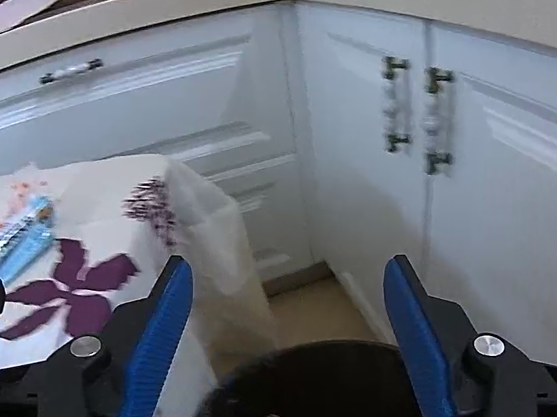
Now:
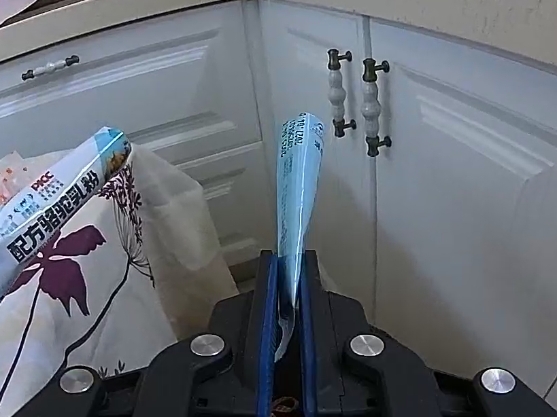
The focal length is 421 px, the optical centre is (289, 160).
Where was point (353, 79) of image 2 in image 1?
[410, 89]
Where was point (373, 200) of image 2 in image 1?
[425, 219]
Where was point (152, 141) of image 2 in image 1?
[180, 152]
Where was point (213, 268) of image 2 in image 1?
[248, 289]
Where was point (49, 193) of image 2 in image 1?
moved
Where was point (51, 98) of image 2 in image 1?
[72, 104]
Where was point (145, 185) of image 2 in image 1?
[180, 203]
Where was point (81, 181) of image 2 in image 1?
moved
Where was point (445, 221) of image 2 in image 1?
[511, 245]
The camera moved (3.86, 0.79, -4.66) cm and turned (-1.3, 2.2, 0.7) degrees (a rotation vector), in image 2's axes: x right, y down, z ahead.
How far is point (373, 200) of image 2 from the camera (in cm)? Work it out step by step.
In image 1: (425, 219)
Lens distortion: too large to triangulate
Estimated depth ≈ 56.5 cm
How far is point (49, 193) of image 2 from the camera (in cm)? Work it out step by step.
In image 1: it moved, so can't triangulate
Estimated depth ≈ 17.8 cm
